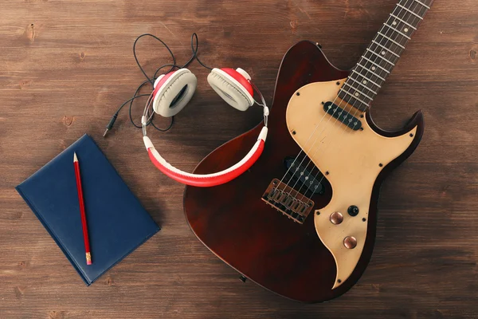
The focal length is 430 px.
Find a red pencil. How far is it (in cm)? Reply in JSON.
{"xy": [82, 210], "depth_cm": 75.8}
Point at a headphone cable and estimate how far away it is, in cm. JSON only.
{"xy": [153, 79], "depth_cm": 79.2}
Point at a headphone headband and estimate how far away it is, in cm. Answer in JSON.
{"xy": [206, 177], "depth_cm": 64.3}
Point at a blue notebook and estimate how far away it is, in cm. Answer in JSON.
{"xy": [100, 208], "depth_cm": 76.7}
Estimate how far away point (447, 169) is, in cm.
77.4
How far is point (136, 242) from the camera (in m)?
0.768
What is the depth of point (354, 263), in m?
0.700
